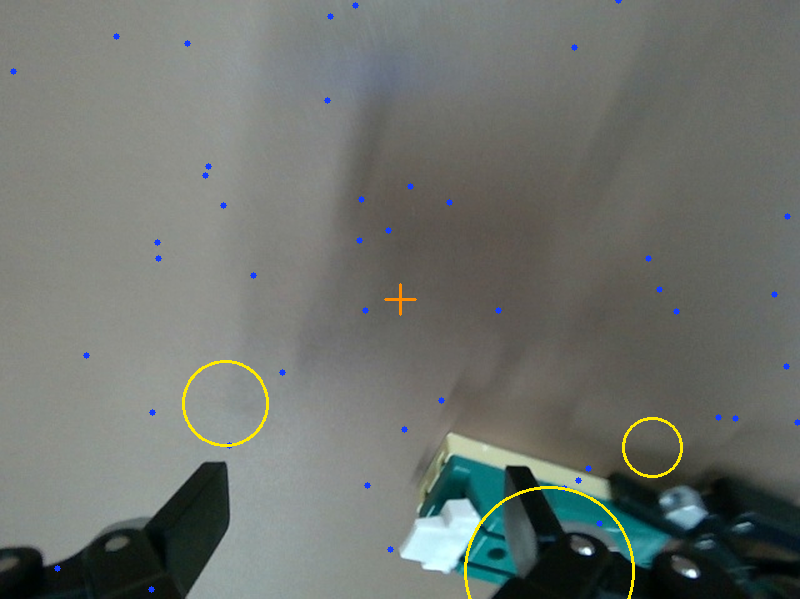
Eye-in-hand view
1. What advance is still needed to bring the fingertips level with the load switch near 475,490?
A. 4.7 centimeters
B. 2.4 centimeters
A. 4.7 centimeters
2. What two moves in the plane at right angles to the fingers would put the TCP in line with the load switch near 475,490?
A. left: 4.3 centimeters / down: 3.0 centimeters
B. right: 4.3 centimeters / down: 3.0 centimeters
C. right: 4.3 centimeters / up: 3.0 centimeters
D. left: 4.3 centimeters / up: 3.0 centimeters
B. right: 4.3 centimeters / down: 3.0 centimeters
